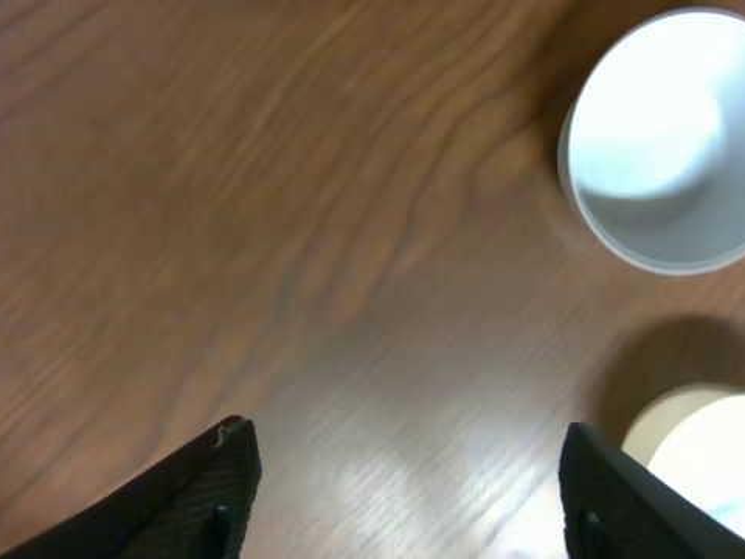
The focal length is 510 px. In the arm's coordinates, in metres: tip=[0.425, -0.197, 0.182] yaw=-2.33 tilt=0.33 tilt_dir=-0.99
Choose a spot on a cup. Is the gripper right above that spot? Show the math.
Cup: at (688, 142)
Spot straight below the gripper: (377, 304)
Offset right in the image ~ 0.174 m
Offset up in the image ~ 0.092 m
Image right, in the arm's axes = (cos(yaw), sin(yaw)) = (cos(-2.33), sin(-2.33)) = (-0.688, -0.725)
Image up, in the arm's axes = (-sin(yaw), cos(yaw)) = (0.725, -0.688)
Move = offset right * image right + offset up * image up = 0.174 * (-0.688, -0.725) + 0.092 * (0.725, -0.688) = (-0.053, -0.189) m
New position = tip + move = (0.425, -0.197) + (-0.053, -0.189) = (0.372, -0.386) m
Distance to move = sqrt((-0.053)**2 + (-0.189)**2) = 0.196 m
Lined up (within 0.02 m)? 0.196 >= 0.02, so no
